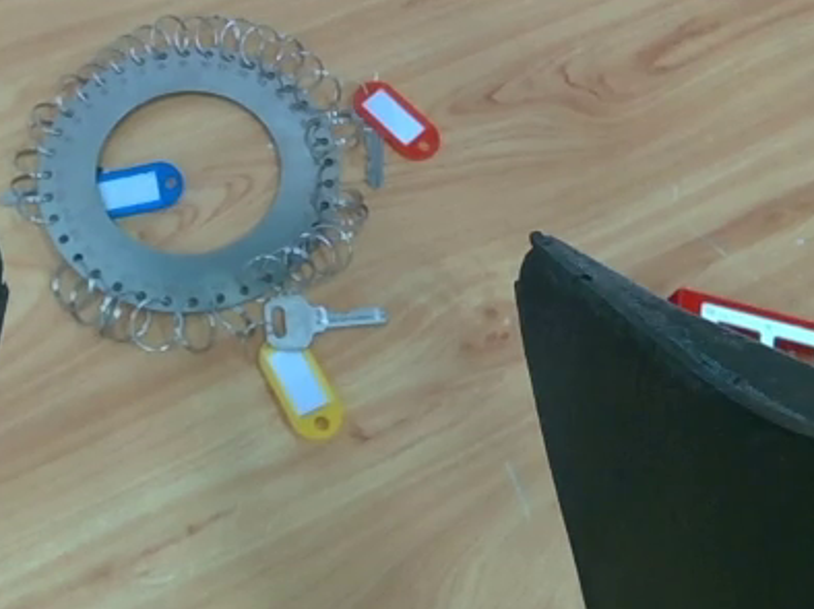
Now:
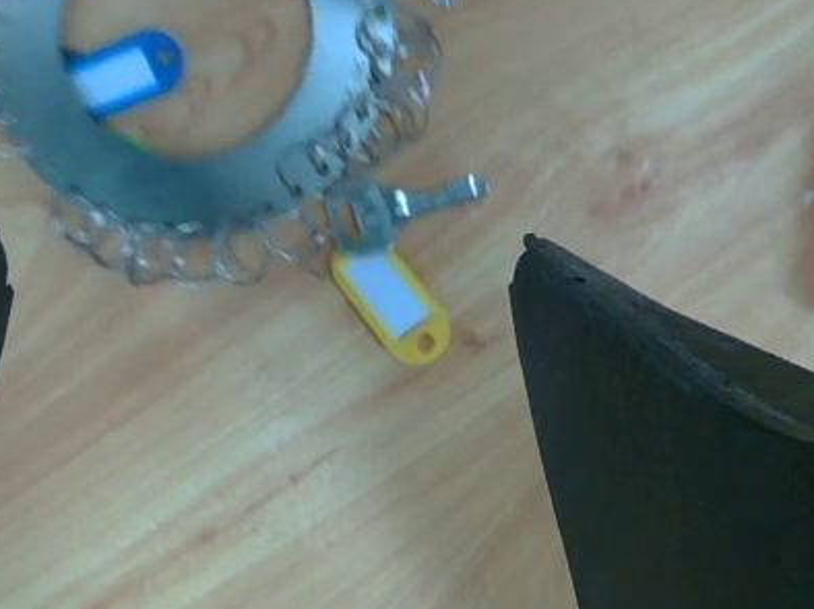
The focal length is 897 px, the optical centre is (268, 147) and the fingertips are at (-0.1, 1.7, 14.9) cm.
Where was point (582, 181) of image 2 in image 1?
[458, 325]
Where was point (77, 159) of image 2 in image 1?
[86, 238]
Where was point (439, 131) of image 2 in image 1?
[355, 272]
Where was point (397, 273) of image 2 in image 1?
[309, 367]
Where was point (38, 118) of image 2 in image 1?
[66, 205]
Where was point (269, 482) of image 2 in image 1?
[169, 529]
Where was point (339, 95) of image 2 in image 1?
[289, 232]
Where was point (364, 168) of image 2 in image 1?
[297, 286]
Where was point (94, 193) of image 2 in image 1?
[91, 263]
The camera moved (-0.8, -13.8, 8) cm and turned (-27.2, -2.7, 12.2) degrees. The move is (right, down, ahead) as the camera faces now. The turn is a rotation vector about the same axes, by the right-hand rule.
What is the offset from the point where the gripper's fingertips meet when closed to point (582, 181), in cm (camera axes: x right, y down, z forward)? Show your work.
Same point in image 1: (458, 325)
Lens distortion: small
With the camera's turn undone = (458, 325) rotated by (27.2, 2.7, -12.2) degrees = (497, -159)
Parallax in y = -159 − 181 = -340 px
Pixels from centre = -159 − 147 = -306 px
Depth = (focal length × move down − pixels from centre × move ahead) ÷ parallax = (897 × (-13.8) − (-306) × 8) ÷ (-340) = (-12378.6 − (-2448)) ÷ (-340) = -9930.6 ÷ (-340) = 29.2 cm
Right of the camera = (x − centre x) × depth ÷ focal length = (582 − 268) × 29.2 ÷ 897 = 10.2 cm
Down from the camera = (y − centre y) × depth ÷ focal length = (181 − 147) × 29.2 ÷ 897 = 1.1 cm
From the fingertips = (right, down, depth) − fingertips = (10.2, 1.1, 29.2) − (-0.1, 1.7, 14.9) = (10.3, -0.6, 14.3) cm
Between the fingers? no
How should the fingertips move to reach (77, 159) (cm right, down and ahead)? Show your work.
Same point in image 1: (86, 238)
Lens distortion: small
With the camera's turn undone = (86, 238) rotated by (27.2, 2.7, -12.2) degrees = (98, -165)
Parallax in y = -165 − 159 = -324 px
Pixels from centre = -165 − 147 = -312 px
Depth = (focal length × move down − pixels from centre × move ahead) ÷ parallax = (897 × (-13.8) − (-312) × 8) ÷ (-324) = (-12378.6 − (-2496)) ÷ (-324) = -9882.6 ÷ (-324) = 30.5 cm
Right of the camera = (x − centre x) × depth ÷ focal length = (77 − 268) × 30.5 ÷ 897 = -6.5 cm
Down from the camera = (y − centre y) × depth ÷ focal length = (159 − 147) × 30.5 ÷ 897 = 0.4 cm
From the fingertips = (right, down, depth) − fingertips = (-6.5, 0.4, 30.5) − (-0.1, 1.7, 14.9) = (-6.4, -1.3, 15.6) cm
Between the fingers? no
